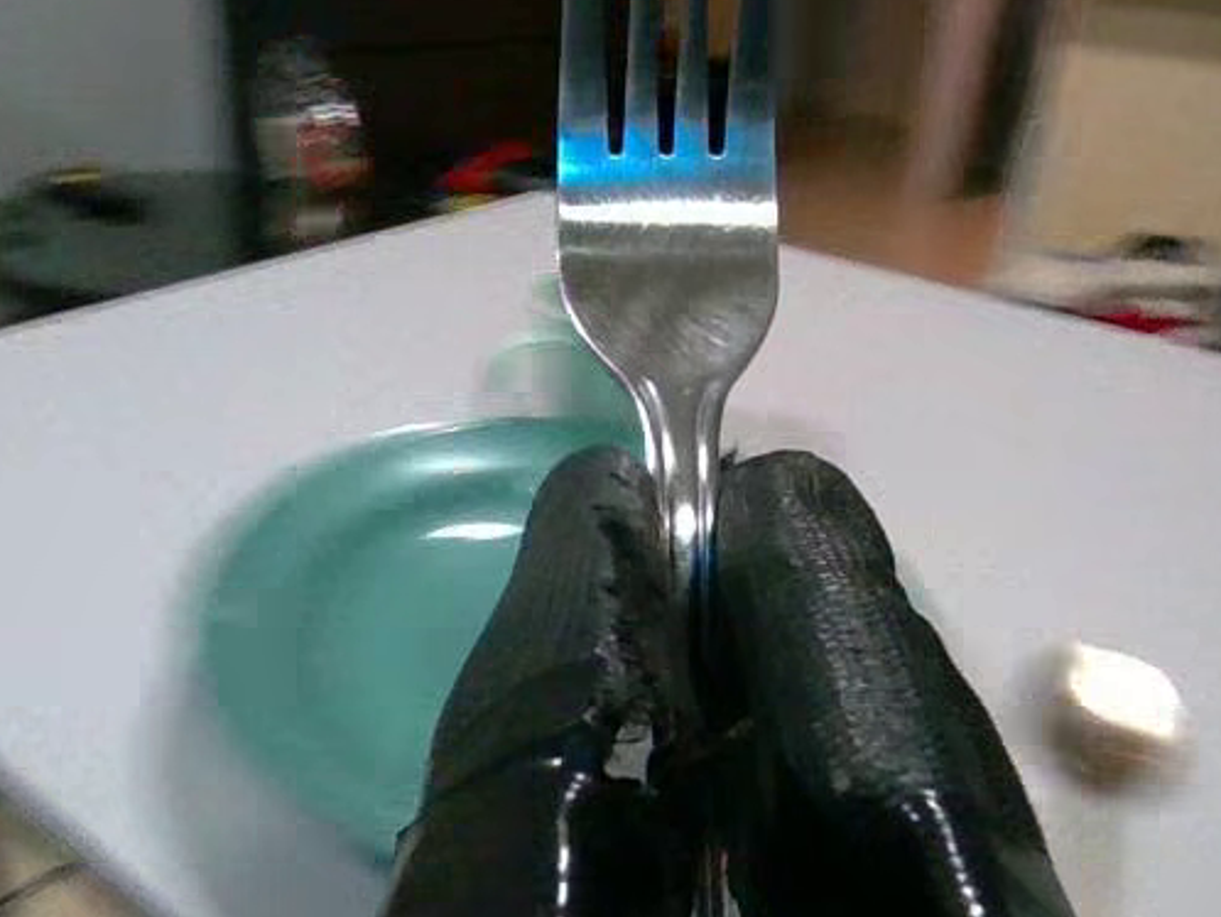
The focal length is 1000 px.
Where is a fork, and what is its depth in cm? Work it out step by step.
Pixel: (668, 234)
Edges: (560, 248), (775, 248)
Size in pixels = 775 - 560 = 215 px
Actual size ≈ 2.5 cm
Depth = focal length × actual size / size in pixels = 1000 × 2.5 / 215 = 11.6 cm
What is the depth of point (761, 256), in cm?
11.4
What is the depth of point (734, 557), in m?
0.078
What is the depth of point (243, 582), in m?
0.309
